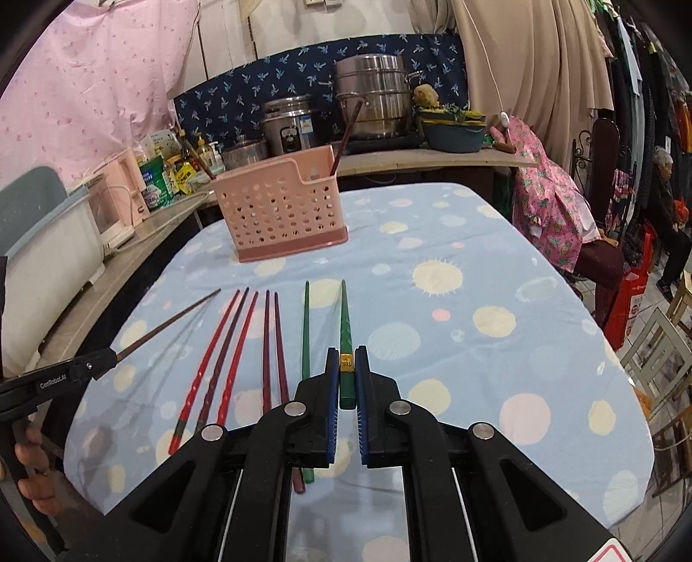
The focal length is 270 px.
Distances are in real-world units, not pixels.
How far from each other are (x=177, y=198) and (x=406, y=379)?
1.037 meters

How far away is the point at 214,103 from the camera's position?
954mm

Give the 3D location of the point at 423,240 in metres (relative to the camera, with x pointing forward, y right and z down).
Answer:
(0.376, 0.110, -0.073)

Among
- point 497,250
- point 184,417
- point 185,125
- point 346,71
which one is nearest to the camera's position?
point 184,417

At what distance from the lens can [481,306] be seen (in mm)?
257

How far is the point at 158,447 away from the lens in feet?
0.582

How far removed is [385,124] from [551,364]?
0.878 meters

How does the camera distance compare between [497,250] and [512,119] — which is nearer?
[497,250]

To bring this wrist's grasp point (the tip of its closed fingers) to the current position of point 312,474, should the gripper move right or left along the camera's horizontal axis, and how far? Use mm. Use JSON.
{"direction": "left", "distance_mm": 27}

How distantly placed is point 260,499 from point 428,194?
0.577 m

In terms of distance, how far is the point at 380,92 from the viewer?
0.698 metres

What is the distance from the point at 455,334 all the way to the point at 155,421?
0.320 m

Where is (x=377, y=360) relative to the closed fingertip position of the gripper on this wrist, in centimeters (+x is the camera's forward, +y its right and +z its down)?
(10.4, 2.5, 2.6)

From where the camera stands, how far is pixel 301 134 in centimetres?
87.0

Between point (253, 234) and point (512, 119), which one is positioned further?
point (512, 119)

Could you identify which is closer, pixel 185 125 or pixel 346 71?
pixel 346 71

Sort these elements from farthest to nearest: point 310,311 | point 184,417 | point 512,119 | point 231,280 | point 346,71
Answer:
1. point 512,119
2. point 346,71
3. point 231,280
4. point 310,311
5. point 184,417

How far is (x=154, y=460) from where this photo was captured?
0.165 metres

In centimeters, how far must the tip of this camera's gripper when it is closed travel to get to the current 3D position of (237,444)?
7.6

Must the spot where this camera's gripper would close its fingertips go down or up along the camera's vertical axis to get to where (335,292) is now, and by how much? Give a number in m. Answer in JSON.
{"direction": "up", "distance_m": 0.034}

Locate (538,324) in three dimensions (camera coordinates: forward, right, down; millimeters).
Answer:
(221, 193, 34)

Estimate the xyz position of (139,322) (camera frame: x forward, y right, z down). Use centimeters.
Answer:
(34.0, -34.2, 5.3)

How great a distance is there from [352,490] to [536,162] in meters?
1.004

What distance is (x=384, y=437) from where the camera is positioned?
0.211 ft

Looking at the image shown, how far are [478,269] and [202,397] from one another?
34.5cm

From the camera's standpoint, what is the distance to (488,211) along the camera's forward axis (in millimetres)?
432

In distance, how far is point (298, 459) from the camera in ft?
0.197
